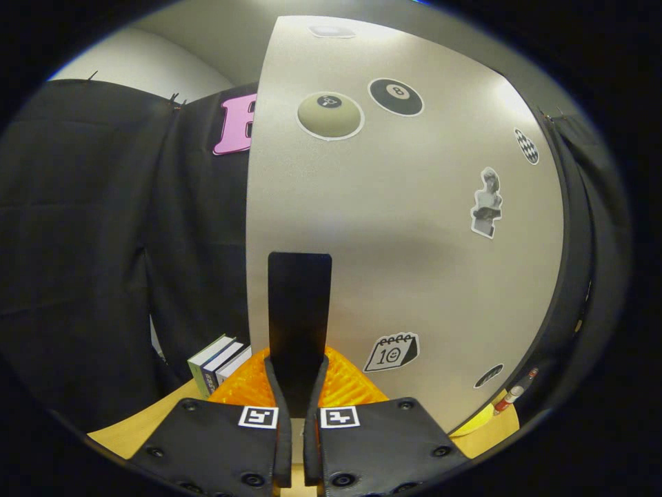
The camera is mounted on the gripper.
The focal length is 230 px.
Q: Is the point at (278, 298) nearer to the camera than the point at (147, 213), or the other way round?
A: That's the point at (278, 298).
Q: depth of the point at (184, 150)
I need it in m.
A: Its depth is about 0.720 metres.
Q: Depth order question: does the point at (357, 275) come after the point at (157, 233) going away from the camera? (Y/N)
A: N
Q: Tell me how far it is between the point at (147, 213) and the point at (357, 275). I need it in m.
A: Close to 0.996 metres.
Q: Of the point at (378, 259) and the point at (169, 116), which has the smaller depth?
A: Closer: the point at (378, 259)
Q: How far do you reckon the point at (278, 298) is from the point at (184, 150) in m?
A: About 0.983 metres.
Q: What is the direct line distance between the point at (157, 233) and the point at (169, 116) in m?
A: Approximately 0.713 metres.
